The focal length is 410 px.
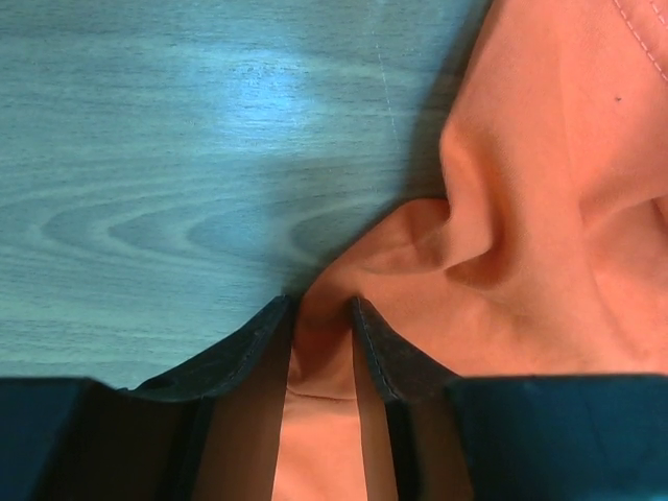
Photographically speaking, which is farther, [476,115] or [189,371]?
[476,115]

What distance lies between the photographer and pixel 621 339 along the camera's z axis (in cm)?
14.3

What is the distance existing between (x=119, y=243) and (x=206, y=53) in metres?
0.072

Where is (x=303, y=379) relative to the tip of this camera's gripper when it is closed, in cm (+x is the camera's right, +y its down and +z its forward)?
(-0.7, 3.0, 0.4)

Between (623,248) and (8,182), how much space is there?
0.209 meters

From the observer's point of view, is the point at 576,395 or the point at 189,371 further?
the point at 189,371

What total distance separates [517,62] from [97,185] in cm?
13.4

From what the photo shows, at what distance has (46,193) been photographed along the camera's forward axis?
137mm

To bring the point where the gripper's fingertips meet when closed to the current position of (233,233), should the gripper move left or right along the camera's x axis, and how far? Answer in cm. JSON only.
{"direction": "left", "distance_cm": 3.0}

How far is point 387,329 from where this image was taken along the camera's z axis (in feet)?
0.349

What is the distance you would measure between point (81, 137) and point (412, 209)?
10.8 cm

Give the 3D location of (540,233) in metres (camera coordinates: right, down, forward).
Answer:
(0.059, -0.007, 0.118)

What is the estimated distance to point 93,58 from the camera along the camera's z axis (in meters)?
0.120

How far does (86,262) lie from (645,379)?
0.163m

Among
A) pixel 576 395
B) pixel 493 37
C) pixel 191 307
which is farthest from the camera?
pixel 191 307

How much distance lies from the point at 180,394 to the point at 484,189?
9.7 cm

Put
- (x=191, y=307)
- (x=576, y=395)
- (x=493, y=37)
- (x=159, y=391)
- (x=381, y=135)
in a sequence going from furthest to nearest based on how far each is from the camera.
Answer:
(x=191, y=307), (x=381, y=135), (x=493, y=37), (x=159, y=391), (x=576, y=395)

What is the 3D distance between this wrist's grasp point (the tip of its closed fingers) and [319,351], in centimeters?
1.9

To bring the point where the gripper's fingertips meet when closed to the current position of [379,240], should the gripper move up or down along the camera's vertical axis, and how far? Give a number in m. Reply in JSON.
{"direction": "up", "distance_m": 0.021}

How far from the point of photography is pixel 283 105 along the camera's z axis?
12.4 centimetres

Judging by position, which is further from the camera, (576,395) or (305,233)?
(305,233)

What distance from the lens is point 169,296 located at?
0.499 feet

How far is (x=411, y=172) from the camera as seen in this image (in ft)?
0.432

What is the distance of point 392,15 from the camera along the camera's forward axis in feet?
0.373

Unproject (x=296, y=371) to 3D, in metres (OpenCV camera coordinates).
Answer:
(-0.015, 0.043, 0.153)

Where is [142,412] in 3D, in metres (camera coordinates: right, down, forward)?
(-0.021, 0.017, 0.043)

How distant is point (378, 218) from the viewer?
0.453 feet
